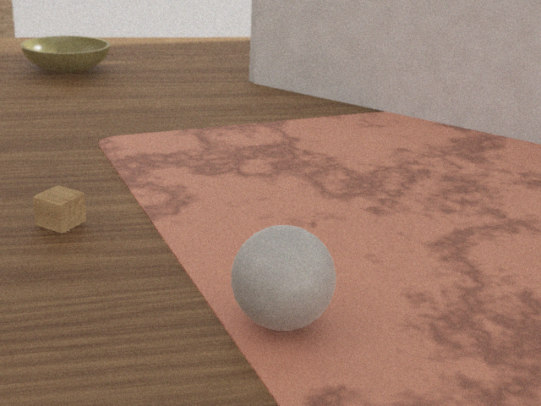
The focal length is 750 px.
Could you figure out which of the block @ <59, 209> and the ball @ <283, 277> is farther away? block
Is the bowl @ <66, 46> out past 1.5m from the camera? no
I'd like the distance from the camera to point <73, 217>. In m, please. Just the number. 0.388
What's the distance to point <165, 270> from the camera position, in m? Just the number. 0.355
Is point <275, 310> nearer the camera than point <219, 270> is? yes
